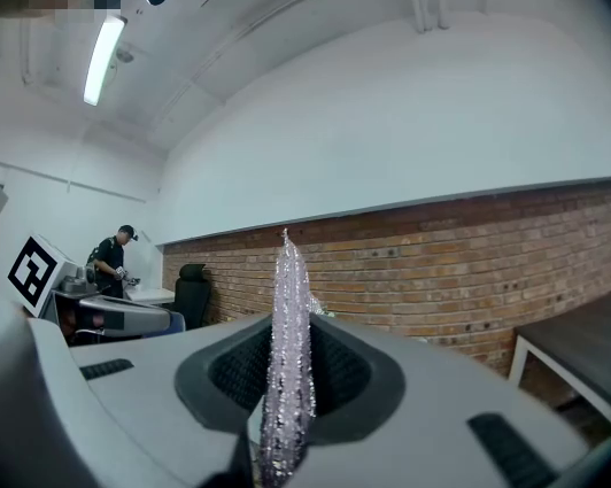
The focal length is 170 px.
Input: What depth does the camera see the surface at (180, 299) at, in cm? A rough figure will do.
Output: About 142 centimetres from the camera.
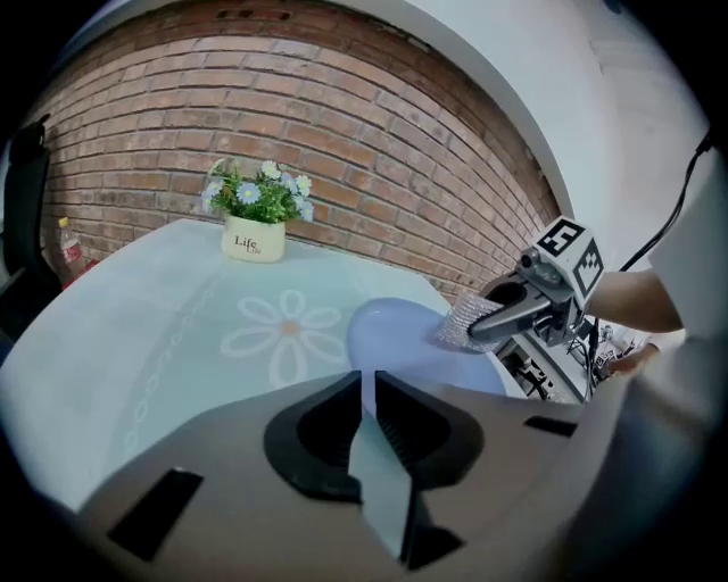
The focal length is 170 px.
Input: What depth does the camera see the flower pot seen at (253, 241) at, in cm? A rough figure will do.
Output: About 26 centimetres from the camera.
